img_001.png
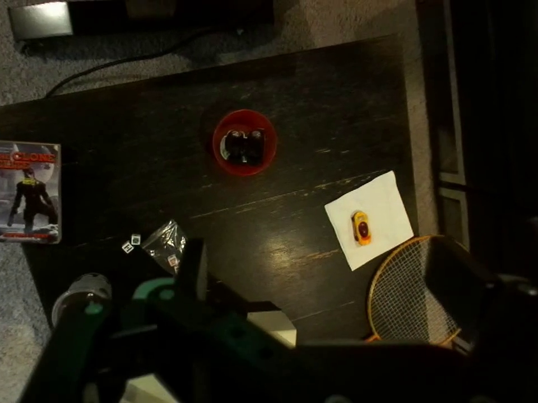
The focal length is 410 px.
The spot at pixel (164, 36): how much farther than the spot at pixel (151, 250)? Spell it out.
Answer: Two hundred eighty-one millimetres
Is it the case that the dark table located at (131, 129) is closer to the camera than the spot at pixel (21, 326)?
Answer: Yes
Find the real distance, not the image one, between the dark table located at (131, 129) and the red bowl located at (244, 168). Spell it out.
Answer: Two hundred eighteen millimetres
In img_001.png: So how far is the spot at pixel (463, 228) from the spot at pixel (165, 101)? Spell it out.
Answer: Nine hundred twenty-three millimetres
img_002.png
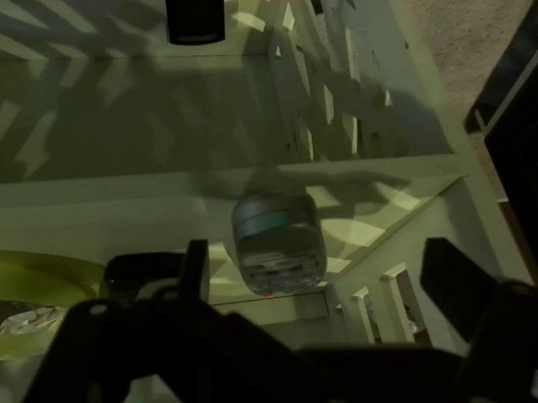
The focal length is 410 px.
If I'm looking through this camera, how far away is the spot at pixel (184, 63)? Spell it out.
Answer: Five hundred six millimetres
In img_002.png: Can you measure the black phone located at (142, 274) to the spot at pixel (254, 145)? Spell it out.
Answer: Two hundred eighty-one millimetres
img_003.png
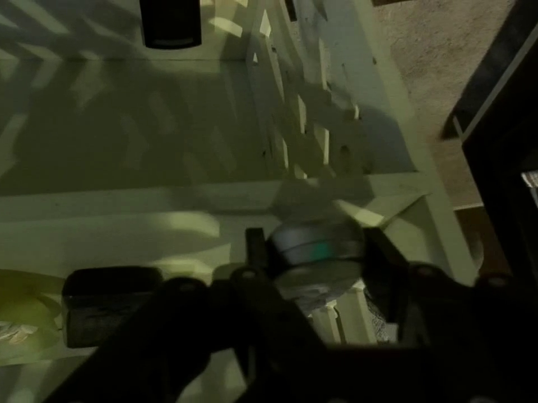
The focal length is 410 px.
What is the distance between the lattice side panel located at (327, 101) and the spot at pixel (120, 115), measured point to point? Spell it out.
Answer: Two hundred sixty-five millimetres
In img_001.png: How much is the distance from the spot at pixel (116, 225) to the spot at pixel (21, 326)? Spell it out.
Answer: Six hundred fifteen millimetres
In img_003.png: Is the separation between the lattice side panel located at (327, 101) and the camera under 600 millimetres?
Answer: Yes
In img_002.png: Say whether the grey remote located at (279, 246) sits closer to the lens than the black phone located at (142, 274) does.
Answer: Yes
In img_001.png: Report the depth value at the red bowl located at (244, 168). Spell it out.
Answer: Seven hundred sixty-three millimetres
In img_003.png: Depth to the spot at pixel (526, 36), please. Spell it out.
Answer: One thousand one hundred thirty-six millimetres
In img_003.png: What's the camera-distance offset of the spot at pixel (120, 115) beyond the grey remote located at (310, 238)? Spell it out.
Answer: Three hundred five millimetres
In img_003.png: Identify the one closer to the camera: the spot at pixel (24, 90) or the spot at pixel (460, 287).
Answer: The spot at pixel (460, 287)
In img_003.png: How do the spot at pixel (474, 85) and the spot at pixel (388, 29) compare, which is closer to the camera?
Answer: The spot at pixel (388, 29)
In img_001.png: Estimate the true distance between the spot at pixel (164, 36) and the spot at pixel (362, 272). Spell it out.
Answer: Seven hundred seventy-three millimetres
